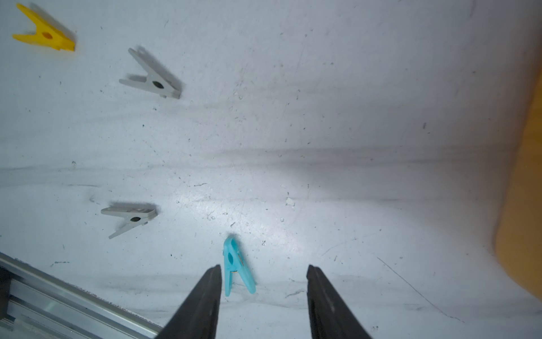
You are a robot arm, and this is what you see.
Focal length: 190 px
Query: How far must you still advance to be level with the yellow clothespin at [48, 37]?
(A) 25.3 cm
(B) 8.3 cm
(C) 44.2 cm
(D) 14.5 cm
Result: D
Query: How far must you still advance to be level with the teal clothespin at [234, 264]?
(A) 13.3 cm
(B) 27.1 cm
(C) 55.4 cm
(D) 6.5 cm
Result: D
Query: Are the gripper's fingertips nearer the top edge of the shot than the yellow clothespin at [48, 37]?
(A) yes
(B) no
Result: B
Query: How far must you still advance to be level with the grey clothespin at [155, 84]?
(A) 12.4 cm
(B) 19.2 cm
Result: A
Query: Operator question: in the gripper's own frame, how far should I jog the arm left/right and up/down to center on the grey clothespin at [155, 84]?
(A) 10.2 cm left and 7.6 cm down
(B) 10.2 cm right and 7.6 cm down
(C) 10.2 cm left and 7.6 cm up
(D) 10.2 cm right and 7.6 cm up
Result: C
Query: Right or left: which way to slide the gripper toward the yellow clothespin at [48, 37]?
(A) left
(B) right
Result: A
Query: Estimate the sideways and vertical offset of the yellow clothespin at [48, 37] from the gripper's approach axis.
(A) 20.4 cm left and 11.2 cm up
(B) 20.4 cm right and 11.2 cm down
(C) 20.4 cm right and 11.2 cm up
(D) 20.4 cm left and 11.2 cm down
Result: A
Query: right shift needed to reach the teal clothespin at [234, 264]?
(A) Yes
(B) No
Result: B
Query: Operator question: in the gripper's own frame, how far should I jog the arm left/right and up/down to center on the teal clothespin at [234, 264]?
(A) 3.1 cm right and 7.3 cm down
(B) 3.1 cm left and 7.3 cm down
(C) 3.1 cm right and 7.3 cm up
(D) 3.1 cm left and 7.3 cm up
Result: B
